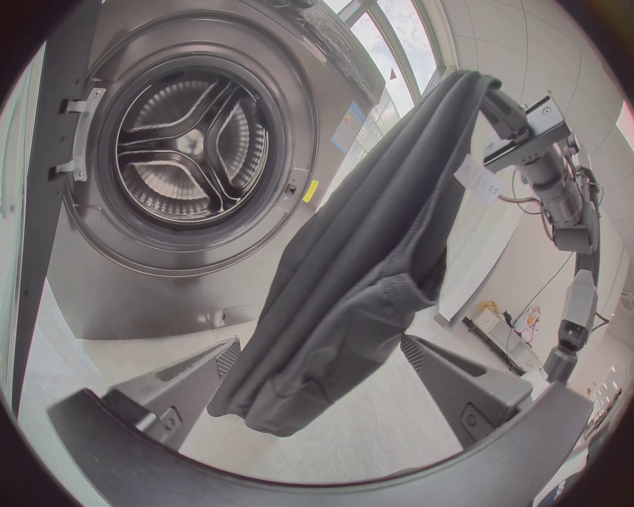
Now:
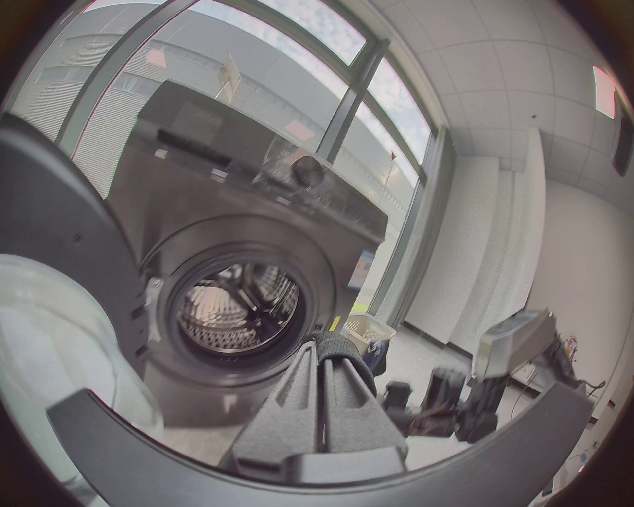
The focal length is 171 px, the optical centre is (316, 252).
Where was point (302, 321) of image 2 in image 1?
[270, 174]
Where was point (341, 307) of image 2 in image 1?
[320, 169]
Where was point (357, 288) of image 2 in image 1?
[341, 150]
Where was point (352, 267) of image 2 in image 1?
[339, 118]
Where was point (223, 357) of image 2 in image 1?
[167, 227]
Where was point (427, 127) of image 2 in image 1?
[434, 64]
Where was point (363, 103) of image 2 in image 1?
[370, 17]
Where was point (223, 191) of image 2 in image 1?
out of view
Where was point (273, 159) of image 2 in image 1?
out of view
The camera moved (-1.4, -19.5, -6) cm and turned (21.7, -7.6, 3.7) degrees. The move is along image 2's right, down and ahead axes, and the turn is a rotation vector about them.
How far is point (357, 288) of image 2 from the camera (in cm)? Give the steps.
Match in image 1: (341, 150)
Lens distortion: too large to triangulate
Depth ≈ 47.2 cm
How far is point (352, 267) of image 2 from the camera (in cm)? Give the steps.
Match in image 1: (339, 118)
Lens distortion: too large to triangulate
Depth ≈ 43.7 cm
